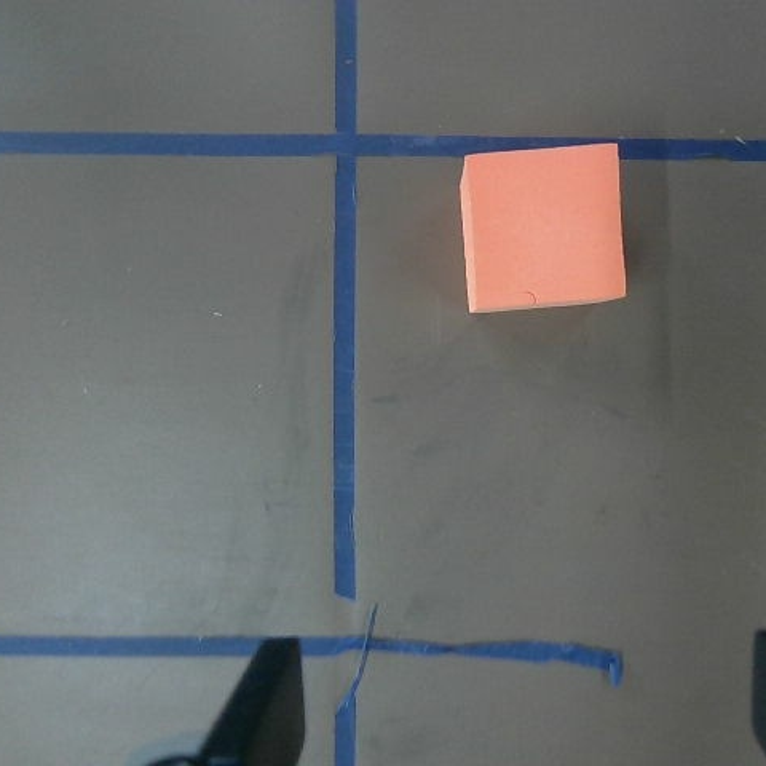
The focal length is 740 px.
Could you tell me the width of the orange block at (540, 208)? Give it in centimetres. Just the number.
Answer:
6.0
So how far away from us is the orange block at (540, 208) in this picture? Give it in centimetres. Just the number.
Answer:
28.9
